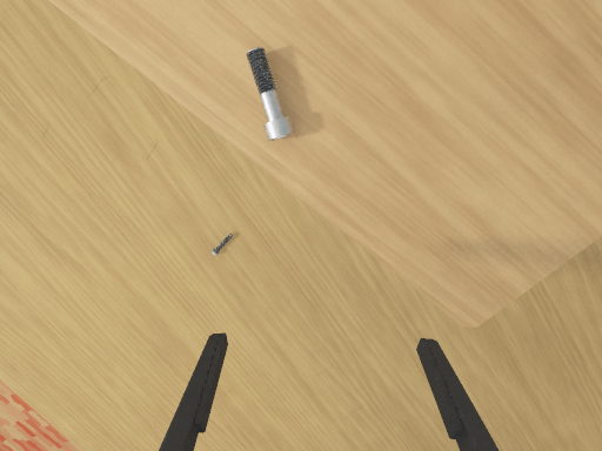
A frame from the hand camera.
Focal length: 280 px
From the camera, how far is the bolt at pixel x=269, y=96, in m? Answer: 0.141
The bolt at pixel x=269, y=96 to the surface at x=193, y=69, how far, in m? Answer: 0.049
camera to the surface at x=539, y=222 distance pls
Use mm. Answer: 157
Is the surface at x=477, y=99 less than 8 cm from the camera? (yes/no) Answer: no
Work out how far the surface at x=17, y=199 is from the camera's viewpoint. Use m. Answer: 0.195
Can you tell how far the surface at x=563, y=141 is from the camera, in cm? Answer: 14.2
